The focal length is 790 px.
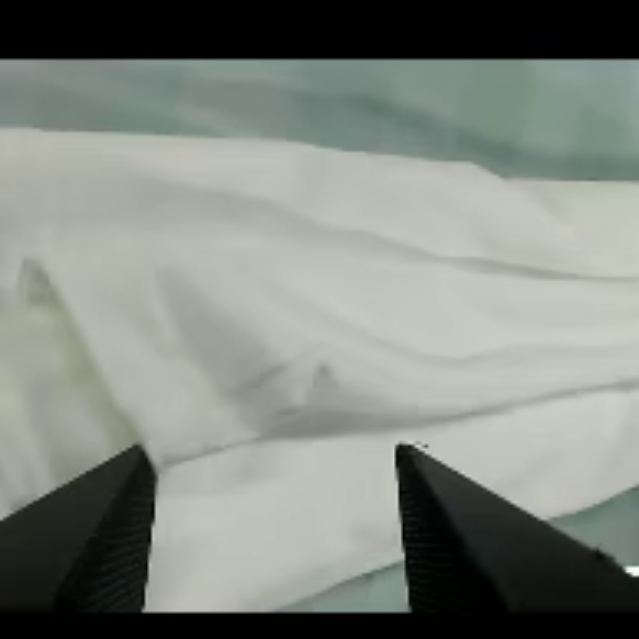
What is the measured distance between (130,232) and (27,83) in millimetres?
46

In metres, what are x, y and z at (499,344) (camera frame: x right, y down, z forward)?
(0.077, 0.011, 0.342)

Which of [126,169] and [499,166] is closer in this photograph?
[126,169]

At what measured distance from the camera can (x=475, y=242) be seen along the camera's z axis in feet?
1.06

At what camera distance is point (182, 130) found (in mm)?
225

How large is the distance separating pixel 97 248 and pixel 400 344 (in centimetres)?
12.7

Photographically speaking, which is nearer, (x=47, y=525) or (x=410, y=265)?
(x=47, y=525)

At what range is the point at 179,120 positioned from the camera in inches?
8.82

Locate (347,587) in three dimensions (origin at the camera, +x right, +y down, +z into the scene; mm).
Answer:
(11, 101, 295)

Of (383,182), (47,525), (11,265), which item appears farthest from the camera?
(383,182)

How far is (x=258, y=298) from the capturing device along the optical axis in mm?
246

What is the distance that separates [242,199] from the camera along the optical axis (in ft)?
0.79

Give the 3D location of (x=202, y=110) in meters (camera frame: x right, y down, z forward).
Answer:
(-0.034, -0.060, 0.229)

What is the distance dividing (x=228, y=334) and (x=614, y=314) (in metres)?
0.25

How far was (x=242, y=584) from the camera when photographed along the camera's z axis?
258 millimetres

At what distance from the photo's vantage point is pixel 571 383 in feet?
1.27

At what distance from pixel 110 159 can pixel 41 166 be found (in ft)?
0.06

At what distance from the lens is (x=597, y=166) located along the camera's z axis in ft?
1.25

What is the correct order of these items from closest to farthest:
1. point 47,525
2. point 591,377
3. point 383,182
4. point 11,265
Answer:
point 47,525 → point 11,265 → point 383,182 → point 591,377

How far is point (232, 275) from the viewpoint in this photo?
23.9cm

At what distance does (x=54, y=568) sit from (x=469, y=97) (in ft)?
0.89

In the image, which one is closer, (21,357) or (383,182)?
(21,357)

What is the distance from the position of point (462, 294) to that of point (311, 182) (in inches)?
3.71
